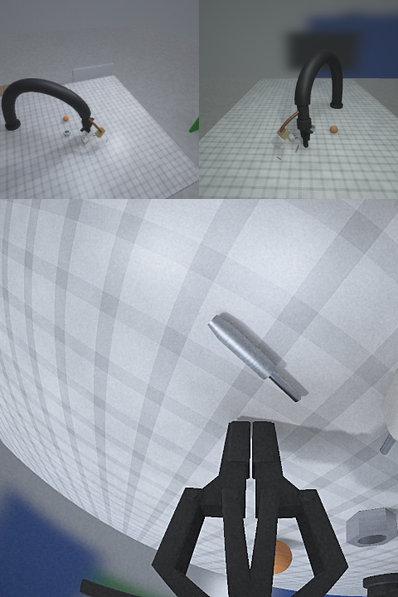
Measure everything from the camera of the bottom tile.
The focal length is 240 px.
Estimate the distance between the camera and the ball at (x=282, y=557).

Around 192 mm.

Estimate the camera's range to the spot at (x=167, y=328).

Around 102 mm.

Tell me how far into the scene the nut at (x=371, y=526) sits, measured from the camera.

Around 123 mm.

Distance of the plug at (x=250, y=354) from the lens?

Around 86 mm.

